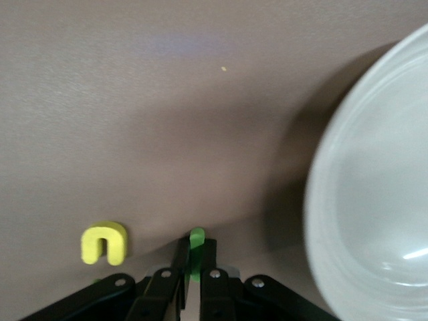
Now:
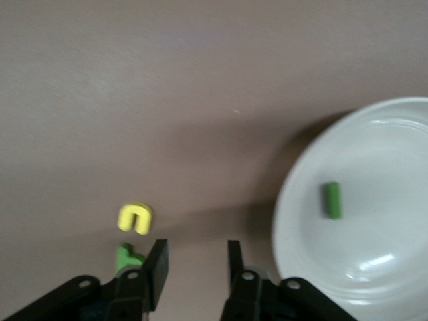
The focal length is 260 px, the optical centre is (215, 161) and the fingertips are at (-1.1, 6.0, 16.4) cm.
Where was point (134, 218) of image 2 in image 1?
[103, 245]
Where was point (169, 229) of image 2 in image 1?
[153, 253]
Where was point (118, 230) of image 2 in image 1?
[82, 264]
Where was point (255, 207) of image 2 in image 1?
[270, 214]
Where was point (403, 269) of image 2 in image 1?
out of view
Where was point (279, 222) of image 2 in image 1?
[312, 222]
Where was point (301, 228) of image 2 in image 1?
[340, 225]
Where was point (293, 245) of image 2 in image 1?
[332, 249]
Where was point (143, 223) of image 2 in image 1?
[115, 250]
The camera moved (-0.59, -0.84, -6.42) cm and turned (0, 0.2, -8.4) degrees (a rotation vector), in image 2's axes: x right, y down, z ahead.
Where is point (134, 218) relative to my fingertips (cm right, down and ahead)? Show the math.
Match in image 1: (103, 245)
Lens distortion: small
Corrected for the turn = (103, 245) rotated by (0, -0.2, 8.4) degrees = (91, 228)
Disparity in x = 91 - 134 = -43 px
Pixels from centre = 91 - 215 = -124 px
Depth = (focal length * move right - pixels from centre * move ahead) / disparity = (260 * (-0.59) - (-124) * (-6.42)) / (-43) = (-153.4 - 796.08) / (-43) = -949.48 / (-43) = 22.1 cm
Right of the camera = (x - centre x) * depth / focal length = (134 - 215) * 22.1 / 260 = -6.9 cm
Down from the camera = (y - centre y) * depth / focal length = (218 - 161) * 22.1 / 260 = 4.8 cm
Offset = (right, down, depth) - fingertips = (-6.9, 4.8, 22.1) - (-1.1, 6.0, 16.4) = (-5.8, -1.2, 5.7) cm
Is that point where the fingertips would close? no
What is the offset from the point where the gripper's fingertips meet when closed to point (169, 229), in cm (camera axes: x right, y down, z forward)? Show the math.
Match in image 1: (153, 253)
Lens distortion: small
Corrected for the turn = (153, 253) rotated by (0, -0.2, 8.4) degrees = (139, 243)
Disparity in x = 139 - 169 = -30 px
Pixels from centre = 139 - 215 = -76 px
Depth = (focal length * move right - pixels from centre * move ahead) / disparity = (260 * (-0.59) - (-76) * (-6.42)) / (-30) = (-153.4 - 487.92) / (-30) = -641.32 / (-30) = 21.4 cm
Right of the camera = (x - centre x) * depth / focal length = (169 - 215) * 21.4 / 260 = -3.8 cm
Down from the camera = (y - centre y) * depth / focal length = (229 - 161) * 21.4 / 260 = 5.6 cm
Offset = (right, down, depth) - fingertips = (-3.8, 5.6, 21.4) - (-1.1, 6.0, 16.4) = (-2.7, -0.4, 5.0) cm
Is that point where the fingertips would close? no
